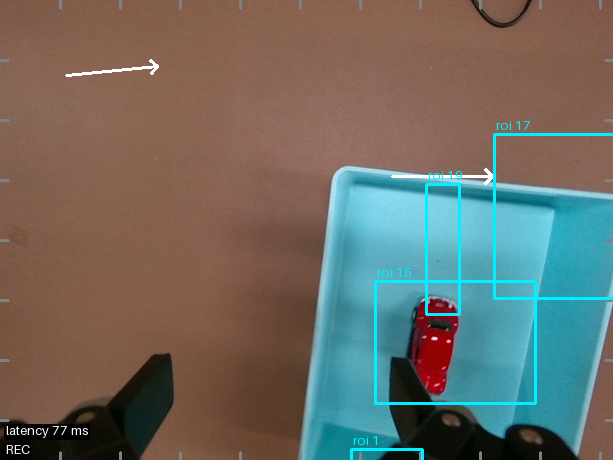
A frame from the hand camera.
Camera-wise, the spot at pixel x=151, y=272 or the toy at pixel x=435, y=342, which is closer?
Looks like the toy at pixel x=435, y=342.
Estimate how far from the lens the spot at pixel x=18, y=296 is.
Roughly 0.509 m from the viewpoint.
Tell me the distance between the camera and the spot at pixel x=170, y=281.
About 0.470 m.
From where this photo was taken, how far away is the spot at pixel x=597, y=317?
I'd say 0.308 m.
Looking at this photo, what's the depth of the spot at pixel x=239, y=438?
Its depth is about 0.481 m.
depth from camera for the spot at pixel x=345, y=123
Roughly 0.415 m from the viewpoint.
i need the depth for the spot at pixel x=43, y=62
About 0.463 m from the camera.
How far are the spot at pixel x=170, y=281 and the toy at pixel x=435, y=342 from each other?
About 0.324 m.
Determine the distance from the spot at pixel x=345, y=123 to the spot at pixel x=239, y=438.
Best guess: 0.418 m.
